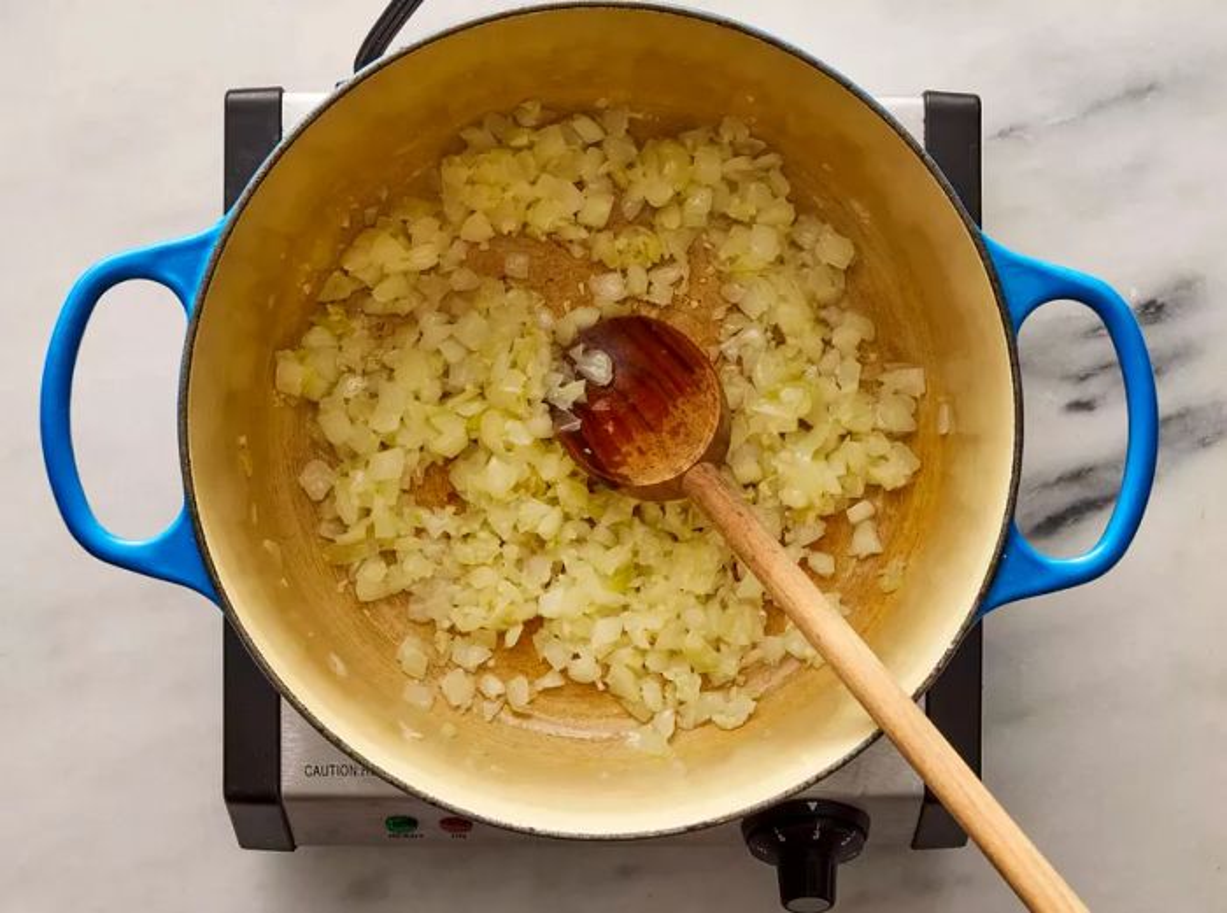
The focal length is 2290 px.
How distant is the blue pot handle near x=1138, y=409 from pixel x=581, y=456?
A. 5.2 cm
B. 9.6 cm
C. 17.8 cm
Answer:
C. 17.8 cm
dist pixel x=989, y=447 to pixel x=265, y=300?
A. 45.1 cm
B. 23.4 cm
C. 6.3 cm
D. 12.2 cm
Answer:
B. 23.4 cm
Estimate depth: the blue pot handle near x=1138, y=409.
A. 32.3 cm
B. 95.4 cm
C. 46.3 cm
D. 66.5 cm
Answer:
D. 66.5 cm
